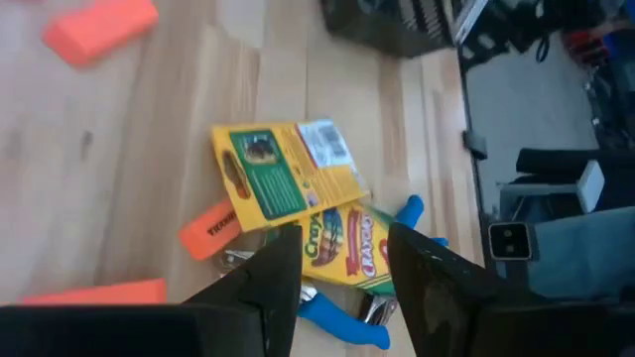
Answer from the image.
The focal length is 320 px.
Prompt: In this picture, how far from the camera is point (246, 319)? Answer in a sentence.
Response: Measured from the camera, point (246, 319) is 4.8 centimeters away.

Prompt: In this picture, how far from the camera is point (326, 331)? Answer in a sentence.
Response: Measured from the camera, point (326, 331) is 21.4 centimeters away.

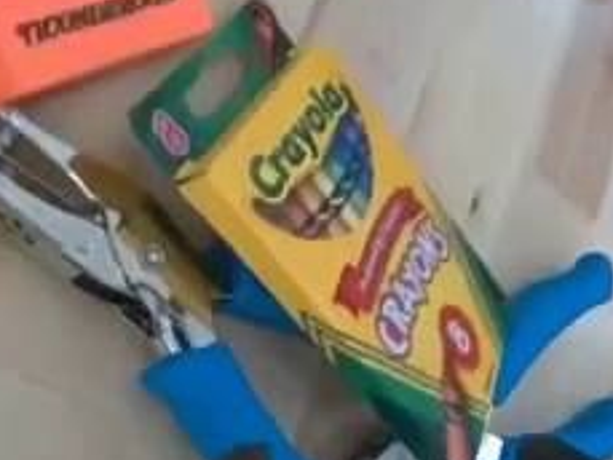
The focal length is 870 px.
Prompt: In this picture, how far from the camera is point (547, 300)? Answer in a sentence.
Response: Measured from the camera, point (547, 300) is 26.7 centimeters away.

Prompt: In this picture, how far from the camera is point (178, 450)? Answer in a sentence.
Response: Measured from the camera, point (178, 450) is 20.7 centimeters away.

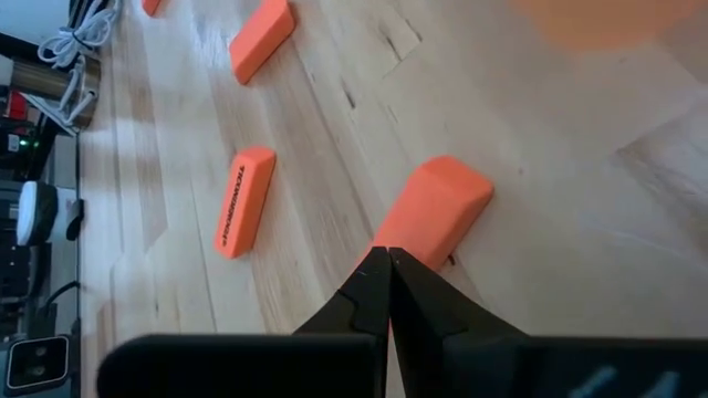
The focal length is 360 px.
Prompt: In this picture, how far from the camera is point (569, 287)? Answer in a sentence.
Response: Measured from the camera, point (569, 287) is 8.8 centimeters away.

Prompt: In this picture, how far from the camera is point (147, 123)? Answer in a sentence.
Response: Measured from the camera, point (147, 123) is 31.3 centimeters away.

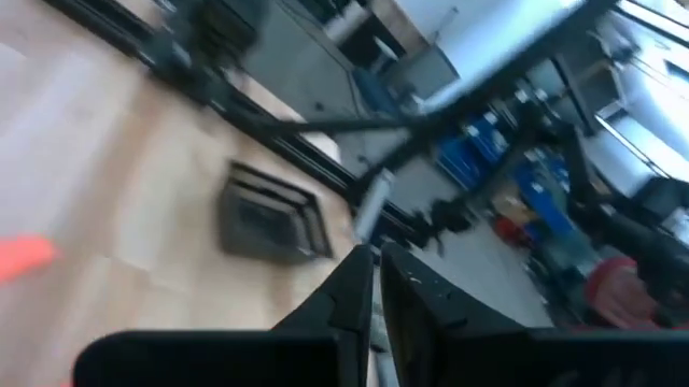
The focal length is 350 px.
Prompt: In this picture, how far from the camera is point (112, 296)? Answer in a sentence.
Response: Measured from the camera, point (112, 296) is 29.1 centimeters away.

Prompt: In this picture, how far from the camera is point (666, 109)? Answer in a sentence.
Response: Measured from the camera, point (666, 109) is 389.3 centimeters away.

